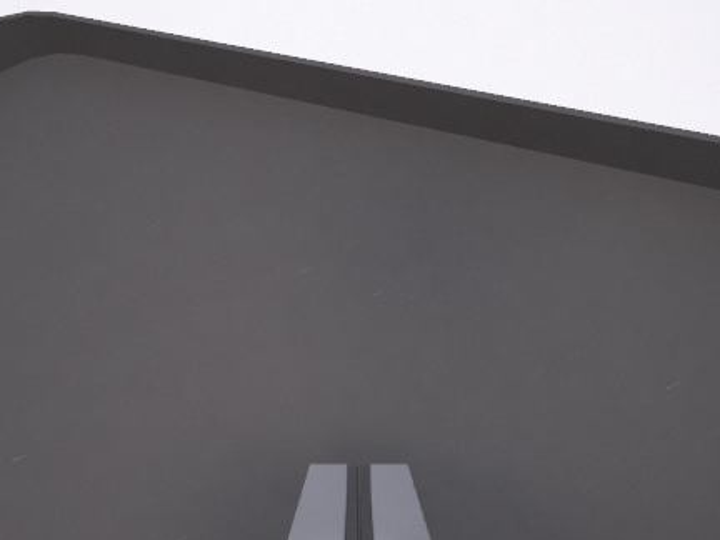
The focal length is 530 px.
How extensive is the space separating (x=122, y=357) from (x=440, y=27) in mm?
140

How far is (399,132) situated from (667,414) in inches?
3.88

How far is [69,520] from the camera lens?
12.2cm

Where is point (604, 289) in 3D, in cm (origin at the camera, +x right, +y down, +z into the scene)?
(5.8, 0.5, 12.9)

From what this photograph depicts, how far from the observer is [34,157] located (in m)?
0.172

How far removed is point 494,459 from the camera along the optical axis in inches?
4.58

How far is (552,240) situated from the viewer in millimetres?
136

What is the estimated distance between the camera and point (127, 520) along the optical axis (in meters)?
0.120

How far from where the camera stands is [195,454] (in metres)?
0.125

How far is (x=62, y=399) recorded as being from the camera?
0.135m

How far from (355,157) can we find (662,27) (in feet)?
0.332

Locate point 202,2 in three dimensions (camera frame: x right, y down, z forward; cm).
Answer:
(-5.8, -9.9, 19.8)

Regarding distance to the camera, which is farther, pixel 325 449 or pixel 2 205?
pixel 2 205

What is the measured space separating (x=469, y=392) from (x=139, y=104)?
0.139 metres

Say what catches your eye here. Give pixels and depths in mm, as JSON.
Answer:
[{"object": "tray", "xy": [327, 314], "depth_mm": 136}]

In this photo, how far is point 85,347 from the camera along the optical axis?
0.140 m

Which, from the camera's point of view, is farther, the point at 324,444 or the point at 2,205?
the point at 2,205
